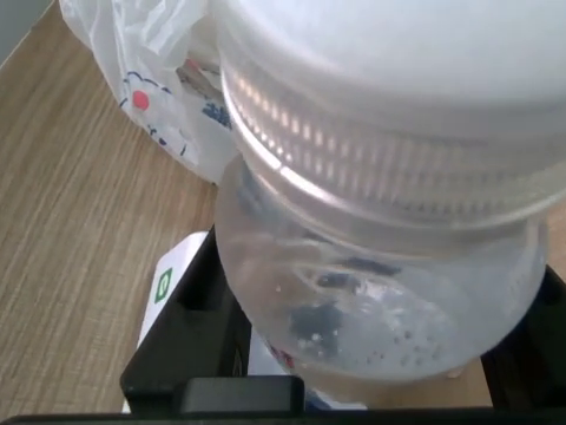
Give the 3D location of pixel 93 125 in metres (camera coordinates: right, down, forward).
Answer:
(-0.120, -0.056, 0.255)

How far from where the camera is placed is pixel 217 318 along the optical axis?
82 mm

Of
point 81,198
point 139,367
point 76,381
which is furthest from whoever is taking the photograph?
point 81,198

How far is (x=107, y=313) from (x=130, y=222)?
0.182ft

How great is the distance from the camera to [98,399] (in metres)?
0.194

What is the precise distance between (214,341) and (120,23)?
246mm

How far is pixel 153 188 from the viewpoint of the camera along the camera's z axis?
0.259 meters

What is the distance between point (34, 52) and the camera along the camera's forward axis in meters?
0.254

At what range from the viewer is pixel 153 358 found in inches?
3.00

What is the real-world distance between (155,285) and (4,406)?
0.268 ft

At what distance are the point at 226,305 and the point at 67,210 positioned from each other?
0.177 meters

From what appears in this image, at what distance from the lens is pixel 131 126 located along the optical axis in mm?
270

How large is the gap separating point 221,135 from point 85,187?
0.085m

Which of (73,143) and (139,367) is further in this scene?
(73,143)

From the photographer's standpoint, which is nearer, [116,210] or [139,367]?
[139,367]

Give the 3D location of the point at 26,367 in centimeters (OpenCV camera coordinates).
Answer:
(-11.7, 7.1, 18.5)

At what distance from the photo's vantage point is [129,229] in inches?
9.38

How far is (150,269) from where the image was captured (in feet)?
0.771

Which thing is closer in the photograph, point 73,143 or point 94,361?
point 94,361

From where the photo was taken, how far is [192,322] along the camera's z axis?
81mm

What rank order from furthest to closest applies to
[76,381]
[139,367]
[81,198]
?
[81,198] > [76,381] > [139,367]

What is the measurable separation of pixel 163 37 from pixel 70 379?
6.93 inches

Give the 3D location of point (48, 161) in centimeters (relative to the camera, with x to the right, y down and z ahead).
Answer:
(-13.3, -2.9, 23.0)
